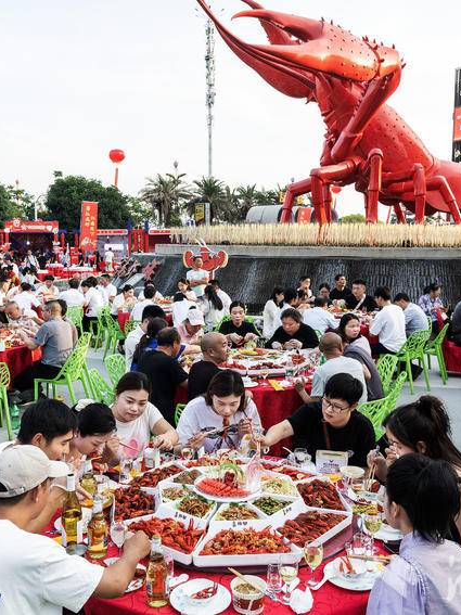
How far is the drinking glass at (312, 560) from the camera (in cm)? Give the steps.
Edge pixels: (310, 543), (310, 573)
Actual size: about 12.8 cm
Size in pixels = 573 - 543 = 30 px
Focal length: about 560 px
Depth = focal length * actual size / size in pixels = 560 * 12.8 / 30 = 238.9 cm
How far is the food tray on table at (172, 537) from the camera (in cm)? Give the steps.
Edge pixels: (126, 520), (196, 549)
Actual size: about 35.1 cm
Size in pixels = sqrt((196 - 126)^2 + (549 - 520)^2) = 76 px
Depth = focal length * actual size / size in pixels = 560 * 35.1 / 76 = 258.6 cm
